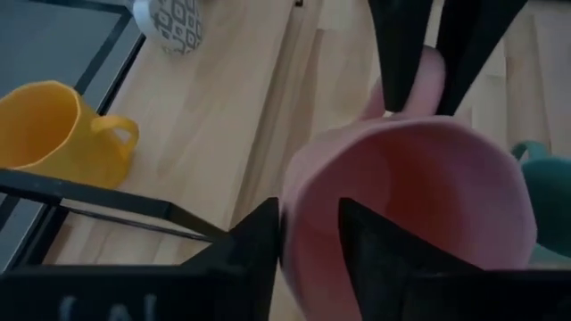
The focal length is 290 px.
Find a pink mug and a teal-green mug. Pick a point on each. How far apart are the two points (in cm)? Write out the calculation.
Pink mug: pixel (407, 161), depth ≈ 13.8 cm
Teal-green mug: pixel (546, 168), depth ≈ 25.4 cm
Offset in the image plane ≈ 17.3 cm
Depth offset = 25.4 − 13.8 = 11.6 cm
Distance = √(offset in the image plane² + depth offset²) = √(17.3² + 11.6²) = 20.8 cm
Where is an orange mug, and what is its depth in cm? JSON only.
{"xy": [58, 157], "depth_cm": 23.5}
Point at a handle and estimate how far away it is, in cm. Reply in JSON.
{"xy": [111, 121], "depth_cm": 25.9}
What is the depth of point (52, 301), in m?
0.04
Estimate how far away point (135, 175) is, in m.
0.33
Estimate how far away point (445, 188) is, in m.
0.13
